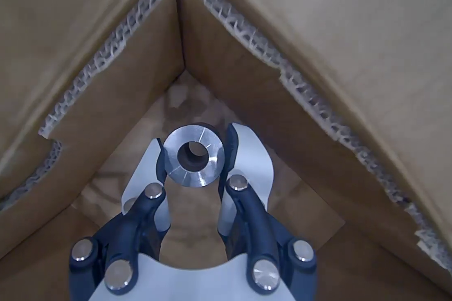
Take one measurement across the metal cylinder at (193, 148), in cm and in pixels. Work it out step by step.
True size ≈ 3.7 cm
Edges: (192, 124), (196, 187)
Apparent size = √((196 - 192)² + (187 - 124)²) = 63 px
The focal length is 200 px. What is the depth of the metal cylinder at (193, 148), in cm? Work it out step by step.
Distance = focal length × true size / apparent size = 200 × 3.7 / 63 = 11.7 cm
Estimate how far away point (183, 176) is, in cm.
11.6
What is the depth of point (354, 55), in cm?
7.0
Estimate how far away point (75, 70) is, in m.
0.077
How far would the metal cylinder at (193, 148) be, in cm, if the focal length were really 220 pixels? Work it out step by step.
Distance = focal length × true size / apparent size = 220 × 3.7 / 63 = 12.9 cm
